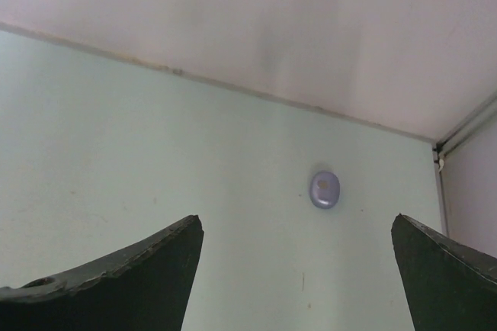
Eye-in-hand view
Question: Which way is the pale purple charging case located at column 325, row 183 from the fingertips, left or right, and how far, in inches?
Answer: The lateral move that lines the hand up with the pale purple charging case located at column 325, row 183 is 1.7 in right.

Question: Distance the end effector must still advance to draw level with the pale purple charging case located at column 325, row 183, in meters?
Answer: In the pointing direction, the distance still to close between the jaws and the pale purple charging case located at column 325, row 183 is 0.257 m.

